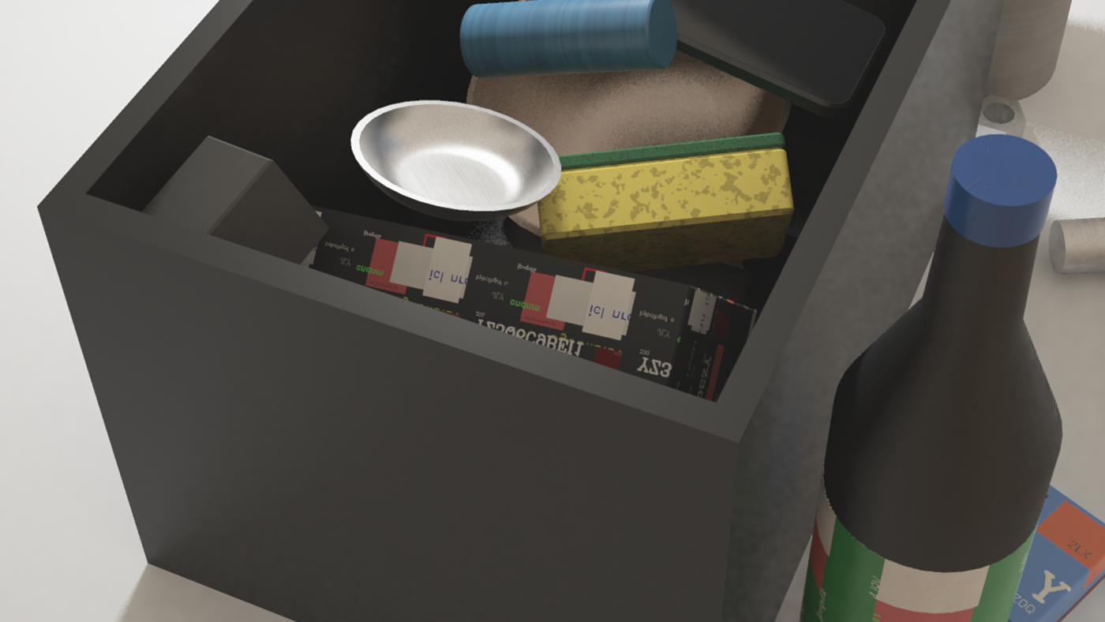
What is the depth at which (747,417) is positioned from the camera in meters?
0.583

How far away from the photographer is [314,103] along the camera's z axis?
2.633ft

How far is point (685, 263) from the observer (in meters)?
0.803

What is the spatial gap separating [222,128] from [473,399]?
0.182 meters

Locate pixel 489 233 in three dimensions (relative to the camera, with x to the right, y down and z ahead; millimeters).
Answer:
(-32, -39, 941)

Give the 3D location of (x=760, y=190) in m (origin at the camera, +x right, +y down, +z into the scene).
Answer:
(0.083, -0.048, 0.748)

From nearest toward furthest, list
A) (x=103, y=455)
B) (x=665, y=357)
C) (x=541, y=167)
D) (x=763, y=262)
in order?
(x=665, y=357)
(x=541, y=167)
(x=103, y=455)
(x=763, y=262)

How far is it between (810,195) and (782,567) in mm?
257

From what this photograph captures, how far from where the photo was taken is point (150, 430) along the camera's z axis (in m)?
0.729

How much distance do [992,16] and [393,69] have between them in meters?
0.278

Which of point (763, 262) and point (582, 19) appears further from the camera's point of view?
point (763, 262)

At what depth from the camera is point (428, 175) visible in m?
0.742

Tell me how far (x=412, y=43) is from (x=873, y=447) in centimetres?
36.5

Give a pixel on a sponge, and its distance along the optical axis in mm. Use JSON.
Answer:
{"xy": [670, 204], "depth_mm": 747}

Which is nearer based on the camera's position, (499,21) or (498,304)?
(498,304)

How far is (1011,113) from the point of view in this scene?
0.983m

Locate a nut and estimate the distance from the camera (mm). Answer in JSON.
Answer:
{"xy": [1002, 115], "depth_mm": 990}

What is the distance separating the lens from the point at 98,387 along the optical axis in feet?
2.371

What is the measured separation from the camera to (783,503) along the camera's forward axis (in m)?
0.708
